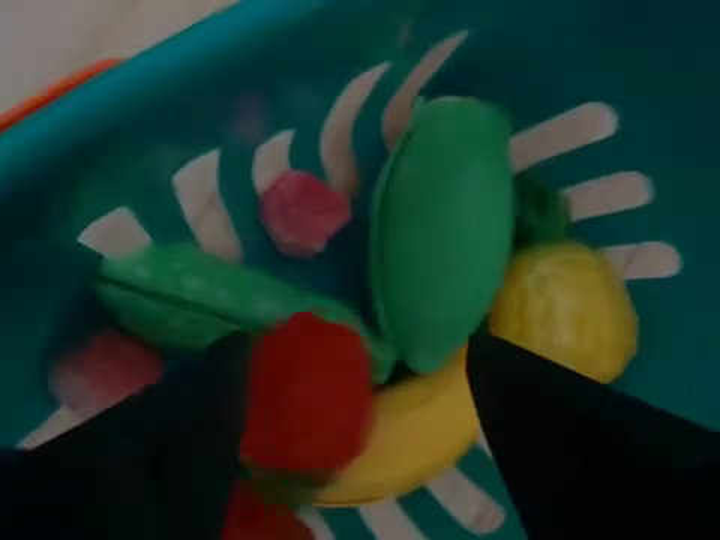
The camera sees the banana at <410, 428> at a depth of 0.157 metres.
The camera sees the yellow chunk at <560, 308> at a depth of 0.168 metres.
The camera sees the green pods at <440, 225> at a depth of 0.155 metres.
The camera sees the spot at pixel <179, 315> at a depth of 0.140 metres.
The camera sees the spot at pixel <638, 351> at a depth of 0.182 metres.
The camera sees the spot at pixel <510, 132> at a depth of 0.171 metres.
